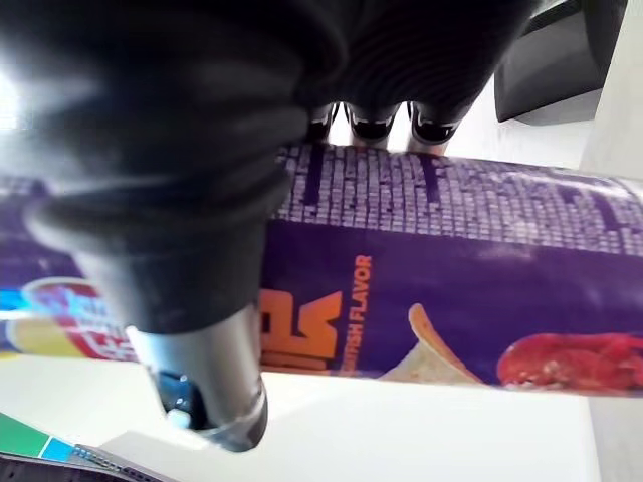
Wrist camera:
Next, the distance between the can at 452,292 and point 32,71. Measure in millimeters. 87
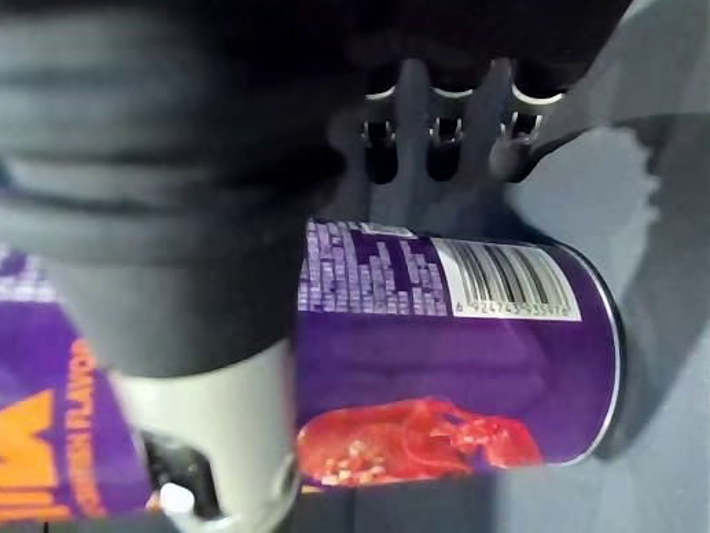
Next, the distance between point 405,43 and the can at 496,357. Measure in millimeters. 75
